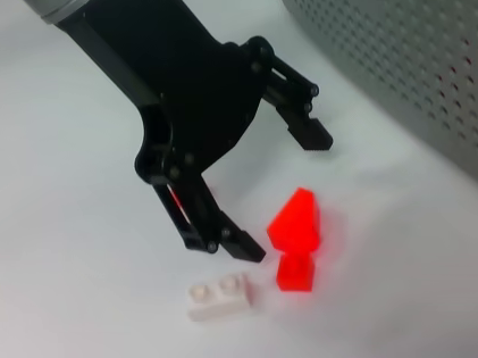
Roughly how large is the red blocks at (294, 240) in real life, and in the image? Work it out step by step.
Physical size ≈ 5.2 cm
Edge pixels: (294, 192), (294, 291)
Size in pixels = 291 - 192 = 99 px
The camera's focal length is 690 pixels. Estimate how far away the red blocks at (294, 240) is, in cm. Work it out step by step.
Distance = focal length * physical size / size in pixels = 690 * 5.2 / 99 = 36.2 cm
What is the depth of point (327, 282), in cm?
33.3
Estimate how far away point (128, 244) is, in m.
0.397
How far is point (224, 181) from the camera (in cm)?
40.9
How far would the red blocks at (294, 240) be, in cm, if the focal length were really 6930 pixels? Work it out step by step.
Distance = focal length * physical size / size in pixels = 6930 * 5.2 / 99 = 364.0 cm
